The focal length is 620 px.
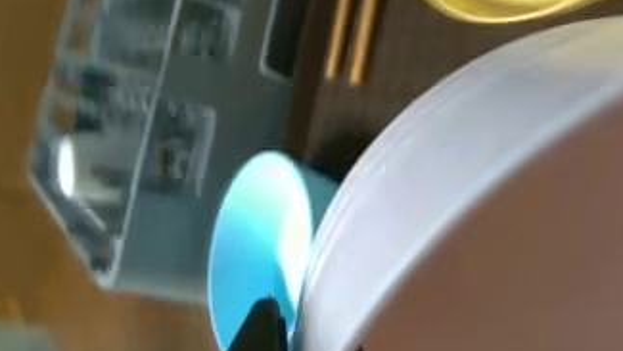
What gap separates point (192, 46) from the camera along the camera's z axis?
40.8 centimetres

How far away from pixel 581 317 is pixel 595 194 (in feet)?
0.090

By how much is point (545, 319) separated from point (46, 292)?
1037mm

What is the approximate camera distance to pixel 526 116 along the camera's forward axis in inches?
2.82

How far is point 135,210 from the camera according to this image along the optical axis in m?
0.405

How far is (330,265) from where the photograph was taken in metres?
0.088

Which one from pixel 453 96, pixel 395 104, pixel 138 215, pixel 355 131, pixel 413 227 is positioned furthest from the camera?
pixel 138 215

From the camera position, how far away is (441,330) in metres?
0.120

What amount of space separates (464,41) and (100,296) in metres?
0.611

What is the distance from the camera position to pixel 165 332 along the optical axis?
0.569 metres

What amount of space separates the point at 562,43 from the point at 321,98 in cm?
32.2

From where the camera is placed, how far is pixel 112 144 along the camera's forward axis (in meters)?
0.582

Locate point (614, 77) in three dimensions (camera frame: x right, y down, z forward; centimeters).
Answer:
(3.1, -1.0, 6.4)

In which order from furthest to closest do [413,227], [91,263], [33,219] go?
[33,219], [91,263], [413,227]

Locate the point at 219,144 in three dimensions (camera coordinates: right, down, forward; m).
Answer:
(-0.063, -0.022, 0.425)

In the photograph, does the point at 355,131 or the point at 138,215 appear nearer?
the point at 355,131

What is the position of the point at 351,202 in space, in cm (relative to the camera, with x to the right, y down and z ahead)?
(0.6, 0.4, 10.0)

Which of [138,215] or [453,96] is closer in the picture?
[453,96]

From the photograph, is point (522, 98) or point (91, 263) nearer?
point (522, 98)

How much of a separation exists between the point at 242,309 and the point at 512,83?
328mm

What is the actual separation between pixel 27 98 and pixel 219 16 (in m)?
0.677

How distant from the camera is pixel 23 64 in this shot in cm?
95.7

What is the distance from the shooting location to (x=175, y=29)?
0.401 m
